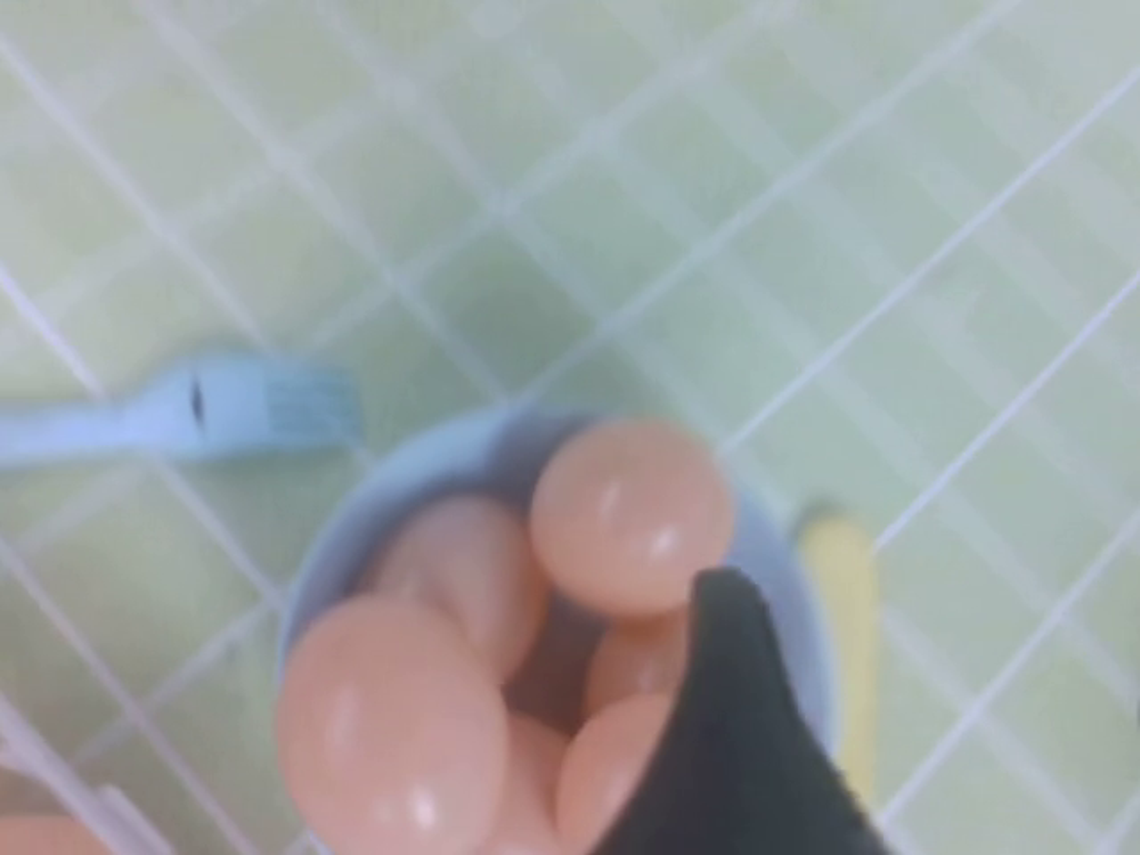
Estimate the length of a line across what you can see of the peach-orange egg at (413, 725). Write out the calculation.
Actual size ~ 4.4 cm
Edge pixels: (276, 725), (506, 725)
Size in pixels = 506 - 276 = 230 px
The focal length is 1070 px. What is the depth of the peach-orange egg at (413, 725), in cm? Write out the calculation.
Depth = focal length * actual size / size in pixels = 1070 * 4.4 / 230 = 20.5 cm
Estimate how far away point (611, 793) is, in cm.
21.0
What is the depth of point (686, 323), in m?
0.33
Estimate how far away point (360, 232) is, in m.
0.32
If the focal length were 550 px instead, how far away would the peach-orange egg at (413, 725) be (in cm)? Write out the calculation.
Depth = focal length * actual size / size in pixels = 550 * 4.4 / 230 = 10.5 cm
